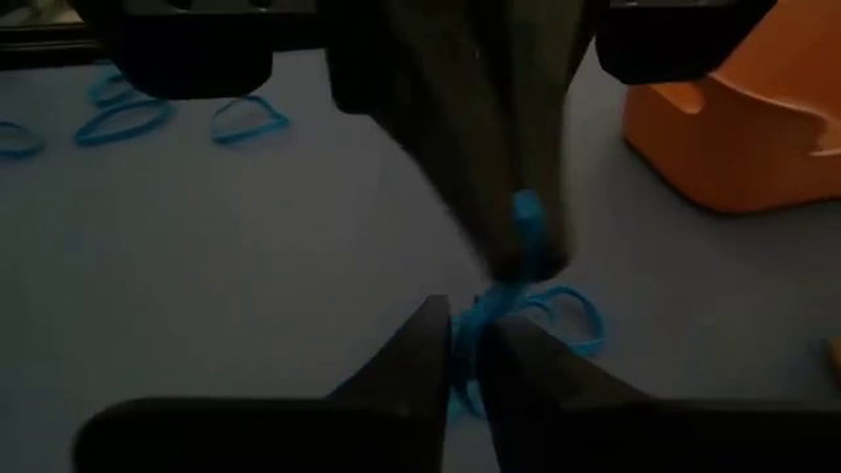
1. Relative to the gripper, how far over to the left or right is the orange basket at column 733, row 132, in cm? Digits only. Use signs: + is right.
+15.5
2. The orange basket: still ahead of the fingertips after they advance 6.4 cm in the direction they face? Write 1 for yes and 0 for no.
1
